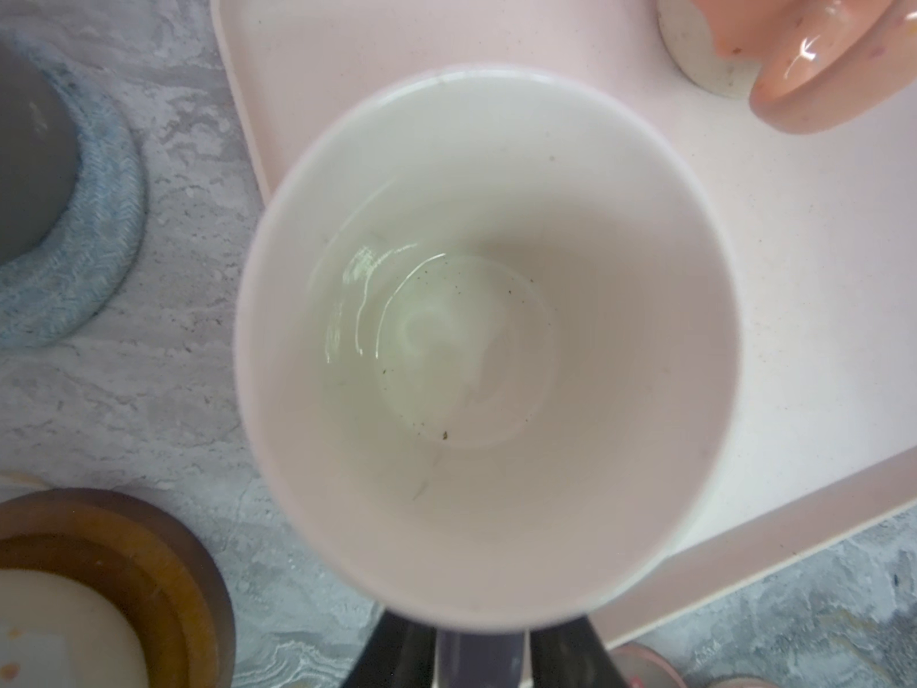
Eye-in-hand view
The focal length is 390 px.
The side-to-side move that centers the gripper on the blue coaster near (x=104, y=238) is 128 millimeters left.
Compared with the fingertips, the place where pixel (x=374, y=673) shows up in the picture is lower.
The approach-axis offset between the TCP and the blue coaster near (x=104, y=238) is 73 millimeters.
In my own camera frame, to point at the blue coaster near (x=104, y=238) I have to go up.
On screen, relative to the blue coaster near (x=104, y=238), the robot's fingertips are lower.
